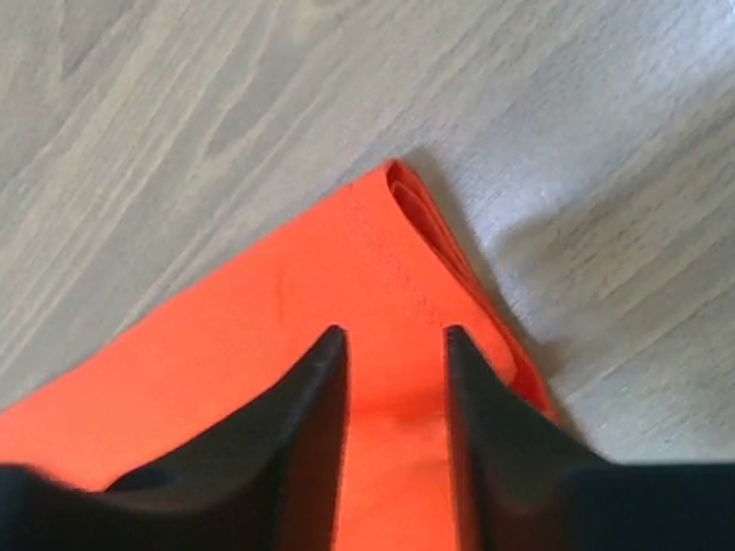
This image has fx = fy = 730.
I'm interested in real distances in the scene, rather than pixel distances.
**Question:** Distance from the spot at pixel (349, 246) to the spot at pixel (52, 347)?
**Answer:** Around 14.1 centimetres.

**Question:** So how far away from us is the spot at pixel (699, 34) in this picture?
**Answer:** Estimated at 15.4 centimetres.

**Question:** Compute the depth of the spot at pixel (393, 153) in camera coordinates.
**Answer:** Approximately 19.5 centimetres.

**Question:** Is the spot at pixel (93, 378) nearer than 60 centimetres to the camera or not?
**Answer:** Yes

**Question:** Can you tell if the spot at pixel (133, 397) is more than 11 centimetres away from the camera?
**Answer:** Yes

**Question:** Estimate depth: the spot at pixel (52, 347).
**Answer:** Its depth is about 27.6 centimetres.

